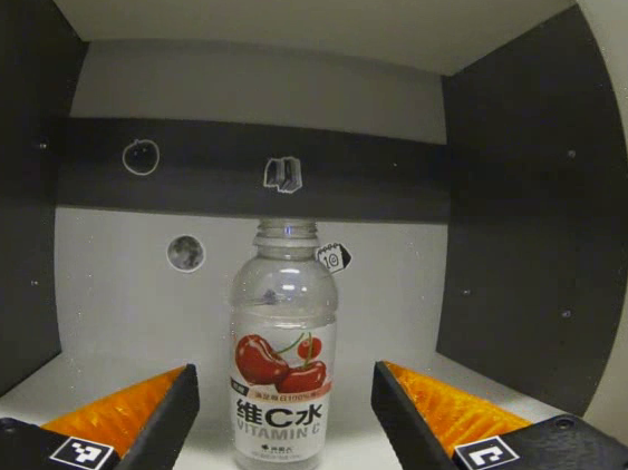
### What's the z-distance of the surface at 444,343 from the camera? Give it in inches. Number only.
16.4

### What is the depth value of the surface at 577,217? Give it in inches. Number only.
9.4

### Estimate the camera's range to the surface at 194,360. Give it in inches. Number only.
14.2

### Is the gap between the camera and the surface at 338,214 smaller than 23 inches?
Yes.

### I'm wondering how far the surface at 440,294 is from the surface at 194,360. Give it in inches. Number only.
12.1

